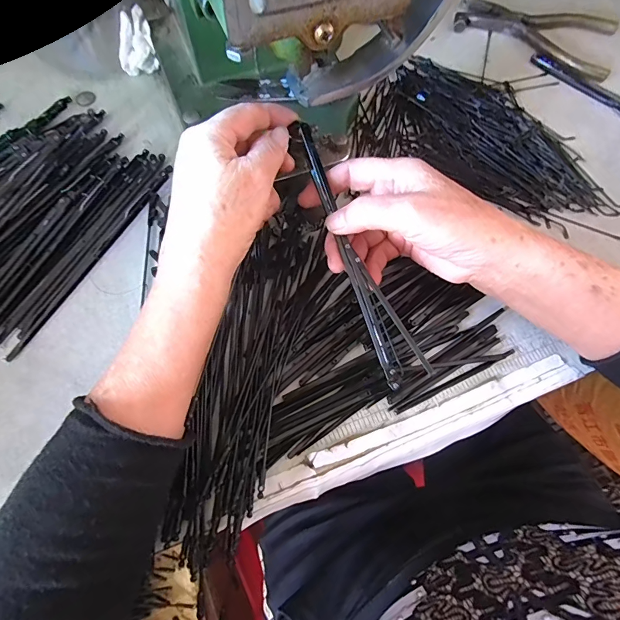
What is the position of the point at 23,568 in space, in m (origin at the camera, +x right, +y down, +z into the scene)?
(-0.120, 0.108, 0.164)

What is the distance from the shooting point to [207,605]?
0.406 meters

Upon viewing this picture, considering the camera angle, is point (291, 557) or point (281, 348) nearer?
point (281, 348)

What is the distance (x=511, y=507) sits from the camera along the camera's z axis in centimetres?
36.4

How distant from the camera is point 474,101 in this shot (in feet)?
1.171

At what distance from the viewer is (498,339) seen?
0.285 metres

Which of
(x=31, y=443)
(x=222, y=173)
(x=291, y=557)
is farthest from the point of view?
(x=291, y=557)

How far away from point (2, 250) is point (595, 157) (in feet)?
1.618

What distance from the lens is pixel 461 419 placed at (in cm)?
26.1

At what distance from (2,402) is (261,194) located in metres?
0.224

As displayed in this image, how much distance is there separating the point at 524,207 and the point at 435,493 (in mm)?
277

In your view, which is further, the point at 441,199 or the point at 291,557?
the point at 291,557

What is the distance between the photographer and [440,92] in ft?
1.190

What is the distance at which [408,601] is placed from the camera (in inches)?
9.28

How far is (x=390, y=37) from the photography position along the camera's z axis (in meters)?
0.236

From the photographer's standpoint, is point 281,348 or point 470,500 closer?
point 281,348

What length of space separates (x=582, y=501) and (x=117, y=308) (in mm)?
440

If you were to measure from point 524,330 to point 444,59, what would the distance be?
11.12 inches

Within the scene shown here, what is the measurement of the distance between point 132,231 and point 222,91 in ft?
0.462

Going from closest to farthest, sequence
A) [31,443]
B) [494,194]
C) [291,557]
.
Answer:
[31,443], [494,194], [291,557]

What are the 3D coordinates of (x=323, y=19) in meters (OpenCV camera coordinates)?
(0.006, -0.132, 0.182)

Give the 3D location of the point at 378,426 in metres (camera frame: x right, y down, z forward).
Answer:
(0.047, 0.079, 0.261)

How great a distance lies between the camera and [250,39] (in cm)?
17.8
